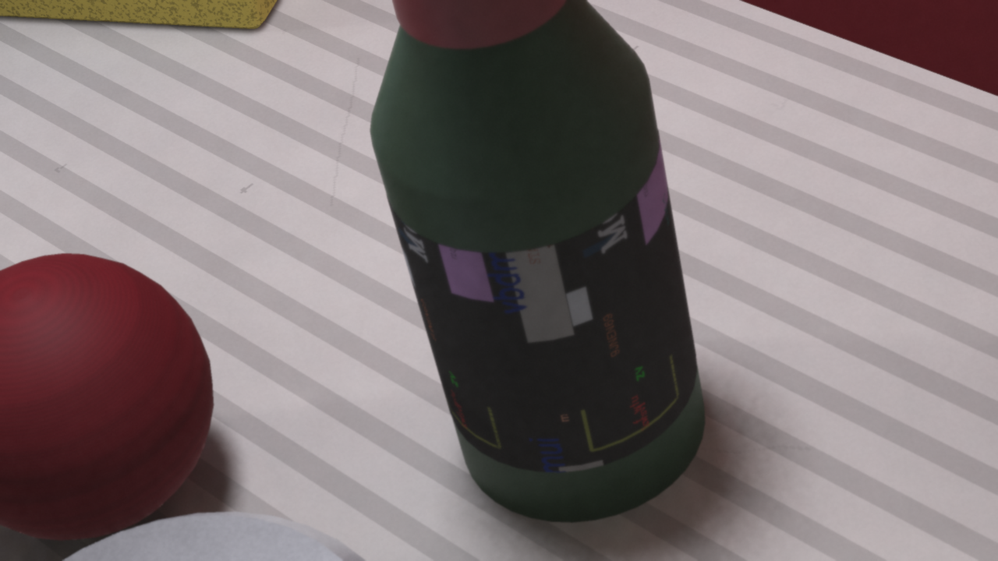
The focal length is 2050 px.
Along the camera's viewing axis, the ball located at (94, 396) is 380mm out.
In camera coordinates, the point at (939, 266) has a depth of 428mm.
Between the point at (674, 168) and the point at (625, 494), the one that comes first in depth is the point at (625, 494).
